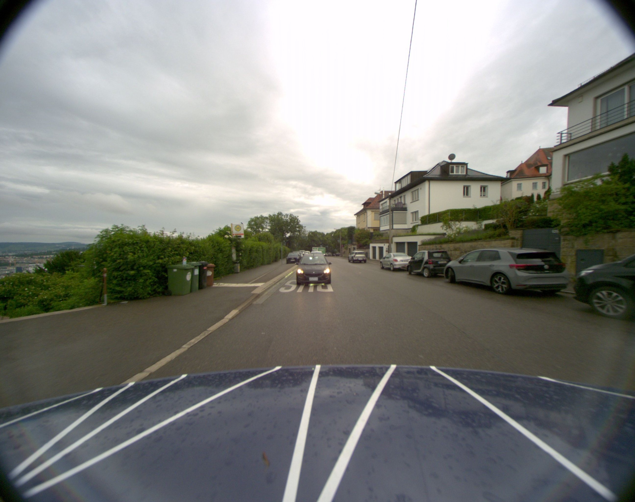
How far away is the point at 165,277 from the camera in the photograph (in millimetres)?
7102

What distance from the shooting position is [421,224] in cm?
2640

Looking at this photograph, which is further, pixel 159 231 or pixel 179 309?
pixel 159 231

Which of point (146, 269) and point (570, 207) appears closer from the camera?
point (146, 269)

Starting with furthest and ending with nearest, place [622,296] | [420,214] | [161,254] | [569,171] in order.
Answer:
[420,214]
[569,171]
[161,254]
[622,296]

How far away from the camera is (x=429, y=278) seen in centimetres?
1223

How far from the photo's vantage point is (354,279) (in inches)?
506

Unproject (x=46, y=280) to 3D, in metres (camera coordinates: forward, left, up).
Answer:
(21.46, 26.21, -2.62)

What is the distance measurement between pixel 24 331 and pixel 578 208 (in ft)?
56.8

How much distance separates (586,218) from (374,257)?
27.8 m

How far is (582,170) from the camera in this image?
46.3ft

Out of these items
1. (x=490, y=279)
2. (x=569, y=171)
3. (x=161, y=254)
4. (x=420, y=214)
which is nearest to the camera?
(x=161, y=254)

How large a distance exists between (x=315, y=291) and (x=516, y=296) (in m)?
6.88

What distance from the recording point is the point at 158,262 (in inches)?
274

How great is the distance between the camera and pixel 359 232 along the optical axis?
148 feet

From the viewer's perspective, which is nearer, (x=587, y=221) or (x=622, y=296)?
(x=622, y=296)

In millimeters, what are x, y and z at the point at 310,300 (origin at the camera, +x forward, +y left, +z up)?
(7619, 302, -1609)

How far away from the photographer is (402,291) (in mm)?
8644

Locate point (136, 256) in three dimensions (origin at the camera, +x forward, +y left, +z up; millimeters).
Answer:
(6397, 5229, -85)

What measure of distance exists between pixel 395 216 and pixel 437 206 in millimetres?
6647

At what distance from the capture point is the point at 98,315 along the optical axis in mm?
5483

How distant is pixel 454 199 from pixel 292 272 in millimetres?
26228

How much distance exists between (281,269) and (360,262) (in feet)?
42.0
